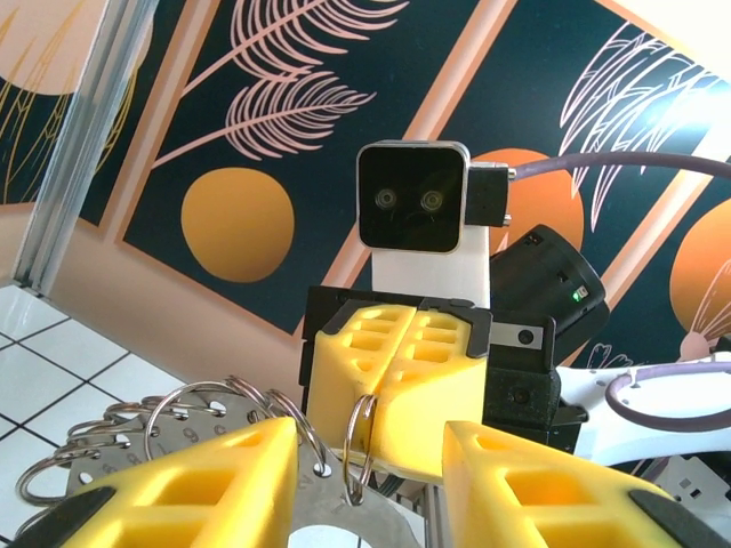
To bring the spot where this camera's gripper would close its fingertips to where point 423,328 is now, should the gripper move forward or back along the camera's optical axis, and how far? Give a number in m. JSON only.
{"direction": "forward", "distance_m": 0.050}

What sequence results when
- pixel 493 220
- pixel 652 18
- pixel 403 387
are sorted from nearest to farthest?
pixel 403 387, pixel 493 220, pixel 652 18

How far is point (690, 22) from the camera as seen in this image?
566 millimetres

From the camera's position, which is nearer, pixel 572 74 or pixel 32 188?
pixel 572 74

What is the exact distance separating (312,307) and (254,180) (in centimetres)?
52.2

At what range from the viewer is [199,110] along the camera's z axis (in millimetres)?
651

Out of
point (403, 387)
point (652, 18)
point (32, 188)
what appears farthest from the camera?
point (32, 188)

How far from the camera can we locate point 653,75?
0.58 meters

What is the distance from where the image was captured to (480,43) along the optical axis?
594 millimetres

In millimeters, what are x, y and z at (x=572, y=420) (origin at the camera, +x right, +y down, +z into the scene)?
(128, 88, 275)

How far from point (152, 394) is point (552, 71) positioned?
27.06 inches

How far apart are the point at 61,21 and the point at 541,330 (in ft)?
2.17

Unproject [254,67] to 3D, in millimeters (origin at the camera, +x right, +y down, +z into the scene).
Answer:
(-153, -293, 630)

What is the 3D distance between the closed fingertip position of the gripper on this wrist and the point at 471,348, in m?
0.05

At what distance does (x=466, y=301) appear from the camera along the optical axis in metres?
0.17

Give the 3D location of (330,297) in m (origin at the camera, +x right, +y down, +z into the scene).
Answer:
(-0.014, 0.009, 0.189)

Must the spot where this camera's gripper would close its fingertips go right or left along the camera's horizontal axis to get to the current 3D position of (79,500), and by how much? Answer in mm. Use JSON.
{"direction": "left", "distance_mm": 40}

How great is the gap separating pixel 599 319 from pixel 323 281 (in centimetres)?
48.0

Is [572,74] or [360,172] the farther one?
[572,74]

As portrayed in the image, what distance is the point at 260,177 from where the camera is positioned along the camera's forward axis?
0.67m

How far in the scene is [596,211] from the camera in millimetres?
635

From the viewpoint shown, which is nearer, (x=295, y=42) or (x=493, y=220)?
(x=493, y=220)

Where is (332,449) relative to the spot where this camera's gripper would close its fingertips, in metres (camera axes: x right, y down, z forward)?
(-0.009, 0.009, 0.019)

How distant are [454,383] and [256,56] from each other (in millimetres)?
634

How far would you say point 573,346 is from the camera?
266 mm

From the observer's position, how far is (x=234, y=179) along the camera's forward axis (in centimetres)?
67.2

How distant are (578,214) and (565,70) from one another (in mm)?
193
